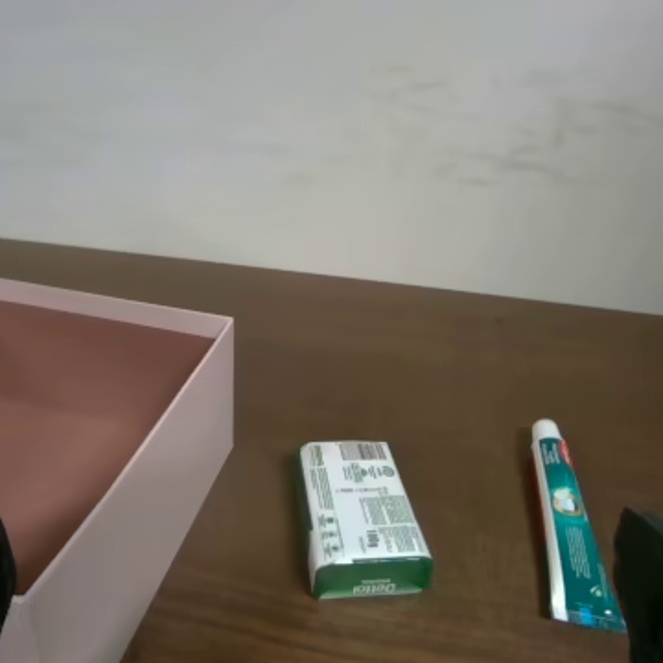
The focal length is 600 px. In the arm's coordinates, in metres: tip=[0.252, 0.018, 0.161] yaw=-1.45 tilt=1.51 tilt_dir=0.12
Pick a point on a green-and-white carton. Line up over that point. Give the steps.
Green-and-white carton: at (361, 516)
Spot straight below the gripper: below the image
Error right in the image ≈ 0.040 m
Error up in the image ≈ 0.150 m
Image right, in the arm's axes = (cos(yaw), sin(yaw)) = (cos(-1.45), sin(-1.45)) = (0.121, -0.993)
Image up, in the arm's axes = (-sin(yaw), cos(yaw)) = (0.993, 0.121)
Move = error right × image right + error up × image up = 0.040 × (0.121, -0.993) + 0.150 × (0.993, 0.121) = (0.154, -0.022) m
Target = tip + move = (0.252, 0.018) + (0.154, -0.022) = (0.406, -0.004) m
Length of the move = √(0.154² + (-0.022)²) = 0.156 m
Already lined up (within 0.02 m)? 0.156 ≥ 0.02, so no
